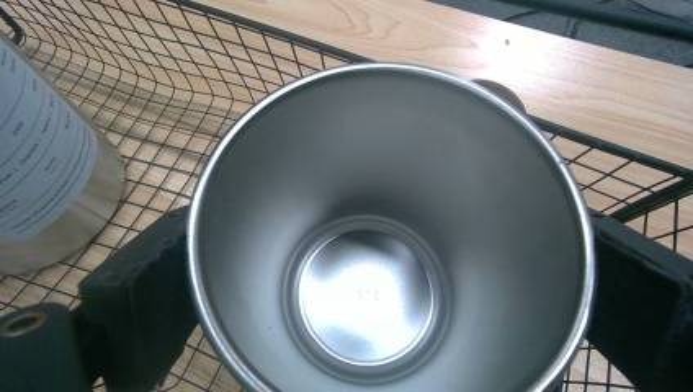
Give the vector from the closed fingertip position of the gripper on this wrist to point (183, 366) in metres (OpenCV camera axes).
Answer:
(-0.081, 0.070, 0.045)

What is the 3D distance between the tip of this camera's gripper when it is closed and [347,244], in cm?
1.5

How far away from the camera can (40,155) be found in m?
0.14

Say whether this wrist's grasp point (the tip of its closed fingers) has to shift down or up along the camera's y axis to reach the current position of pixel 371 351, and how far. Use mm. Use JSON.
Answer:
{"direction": "down", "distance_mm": 39}

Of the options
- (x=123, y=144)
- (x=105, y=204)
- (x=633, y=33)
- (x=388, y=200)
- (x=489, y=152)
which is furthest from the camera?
(x=633, y=33)

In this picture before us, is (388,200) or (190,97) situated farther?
(190,97)

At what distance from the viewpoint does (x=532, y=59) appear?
238 millimetres

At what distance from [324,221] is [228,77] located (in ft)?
0.53

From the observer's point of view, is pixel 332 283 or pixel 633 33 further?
pixel 633 33

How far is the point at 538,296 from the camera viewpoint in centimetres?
7.9

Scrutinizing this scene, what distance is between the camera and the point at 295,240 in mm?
107

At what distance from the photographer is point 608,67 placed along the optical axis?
0.768ft

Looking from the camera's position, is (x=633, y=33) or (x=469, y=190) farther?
(x=633, y=33)

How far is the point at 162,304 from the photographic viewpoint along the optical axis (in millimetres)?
66

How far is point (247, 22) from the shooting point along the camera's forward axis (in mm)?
144

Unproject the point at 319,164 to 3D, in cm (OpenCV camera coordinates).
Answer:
(-0.7, -0.8, 9.6)

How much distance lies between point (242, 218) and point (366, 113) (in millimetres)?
40

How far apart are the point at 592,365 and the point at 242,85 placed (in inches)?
9.34

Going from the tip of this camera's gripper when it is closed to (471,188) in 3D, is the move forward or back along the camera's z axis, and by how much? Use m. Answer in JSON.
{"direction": "back", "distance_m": 0.020}

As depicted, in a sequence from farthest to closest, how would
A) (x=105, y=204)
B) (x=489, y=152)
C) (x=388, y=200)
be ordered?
(x=105, y=204) > (x=388, y=200) > (x=489, y=152)

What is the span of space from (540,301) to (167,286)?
0.08 meters

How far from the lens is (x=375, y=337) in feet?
0.35

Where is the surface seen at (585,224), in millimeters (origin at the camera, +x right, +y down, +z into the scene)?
(49, 6, 71)

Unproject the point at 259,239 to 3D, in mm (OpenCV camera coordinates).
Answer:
(-23, 11, 93)

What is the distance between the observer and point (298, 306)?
10.8 cm

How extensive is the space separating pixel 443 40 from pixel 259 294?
22.3cm

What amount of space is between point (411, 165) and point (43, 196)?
149mm
